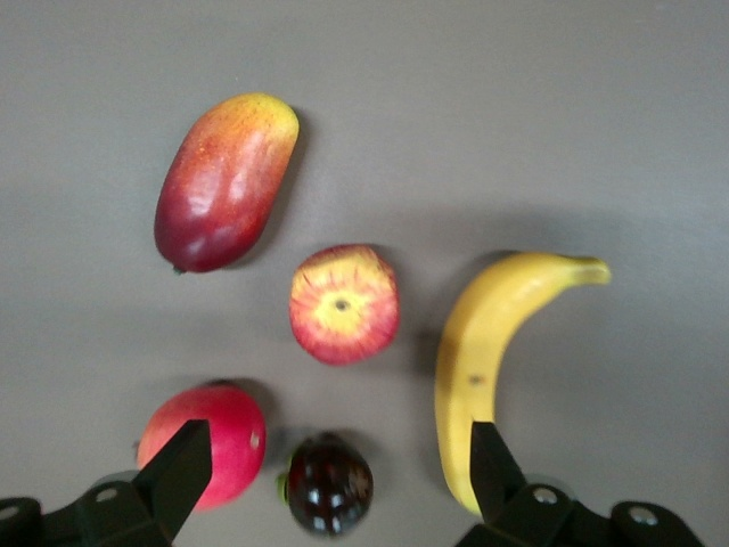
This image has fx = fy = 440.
Relative distance to fingertips: is the banana seen at (517, 285) or the apple seen at (234, 416) closer?
a. the apple b. the banana
-> a
Estimate the distance between the fingertips and the fruit seen at (229, 165).
a. 4 inches b. 11 inches c. 19 inches d. 7 inches
-> d
